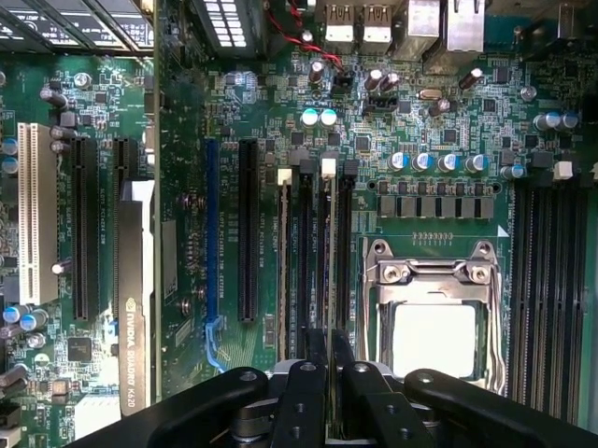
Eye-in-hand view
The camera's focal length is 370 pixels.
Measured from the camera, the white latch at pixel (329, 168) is 17 centimetres away.
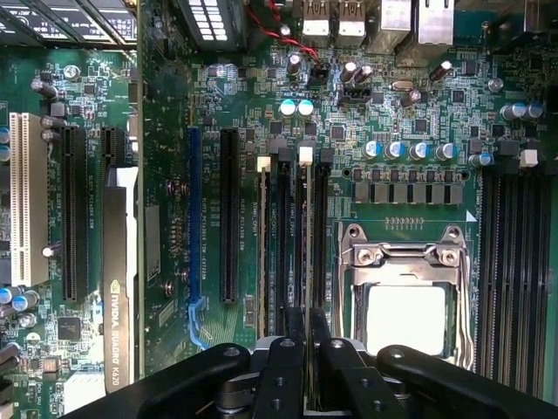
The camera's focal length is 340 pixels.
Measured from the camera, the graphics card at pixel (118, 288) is 12 centimetres away.
